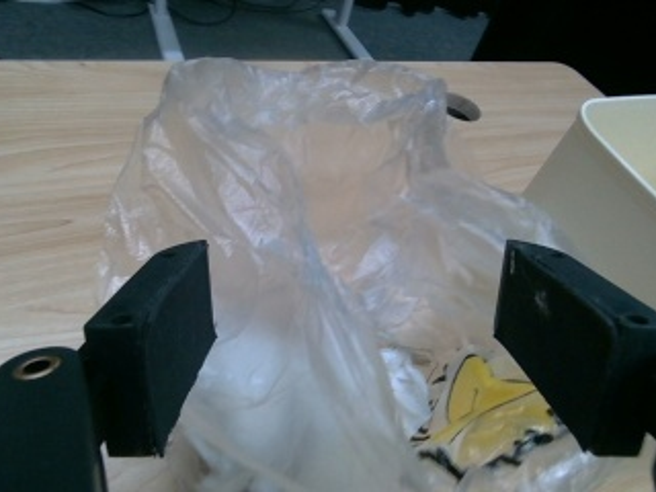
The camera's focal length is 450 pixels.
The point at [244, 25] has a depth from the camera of 1790 millimeters.
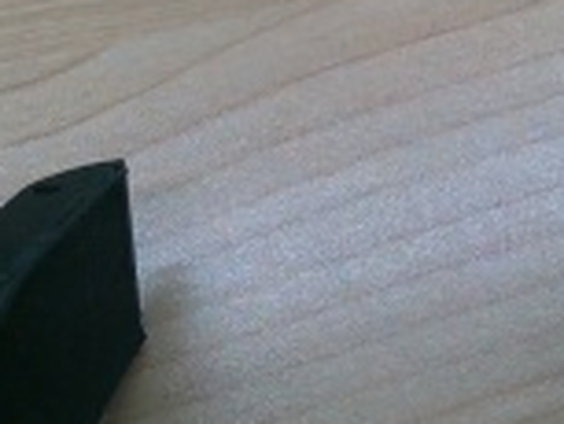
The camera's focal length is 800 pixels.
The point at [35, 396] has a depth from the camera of 70 millimeters.
